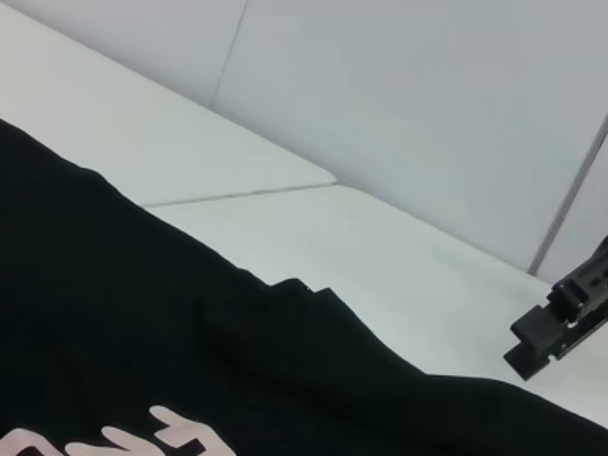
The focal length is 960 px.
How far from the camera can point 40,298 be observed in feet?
1.49

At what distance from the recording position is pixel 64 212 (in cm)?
56.7

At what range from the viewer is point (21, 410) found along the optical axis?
363 millimetres

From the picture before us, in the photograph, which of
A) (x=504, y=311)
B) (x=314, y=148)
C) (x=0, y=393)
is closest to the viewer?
(x=0, y=393)

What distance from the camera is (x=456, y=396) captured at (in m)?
0.49

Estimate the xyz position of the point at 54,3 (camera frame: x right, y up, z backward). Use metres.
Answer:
(-0.267, 0.240, -1.026)

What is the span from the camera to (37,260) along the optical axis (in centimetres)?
49.3

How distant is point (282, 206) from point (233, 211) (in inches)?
2.72

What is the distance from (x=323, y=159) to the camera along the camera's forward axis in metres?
0.92

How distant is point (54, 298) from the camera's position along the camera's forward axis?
461 millimetres

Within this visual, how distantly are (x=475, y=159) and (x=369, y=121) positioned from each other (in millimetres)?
104

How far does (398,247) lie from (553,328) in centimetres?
23.8

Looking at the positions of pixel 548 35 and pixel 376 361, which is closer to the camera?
pixel 376 361

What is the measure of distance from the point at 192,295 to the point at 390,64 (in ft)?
1.36

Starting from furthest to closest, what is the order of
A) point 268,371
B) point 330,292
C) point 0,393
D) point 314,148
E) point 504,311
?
point 314,148 → point 504,311 → point 330,292 → point 268,371 → point 0,393

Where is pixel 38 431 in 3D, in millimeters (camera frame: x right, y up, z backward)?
(-99, -76, -355)

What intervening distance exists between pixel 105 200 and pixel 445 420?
0.26 metres

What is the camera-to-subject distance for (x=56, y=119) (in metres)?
0.74

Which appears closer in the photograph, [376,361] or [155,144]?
[376,361]

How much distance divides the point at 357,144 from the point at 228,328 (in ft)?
1.40

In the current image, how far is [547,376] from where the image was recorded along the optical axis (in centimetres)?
62.6

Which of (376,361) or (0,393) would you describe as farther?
(376,361)

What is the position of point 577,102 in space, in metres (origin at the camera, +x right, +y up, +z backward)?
(0.220, 0.102, -0.808)
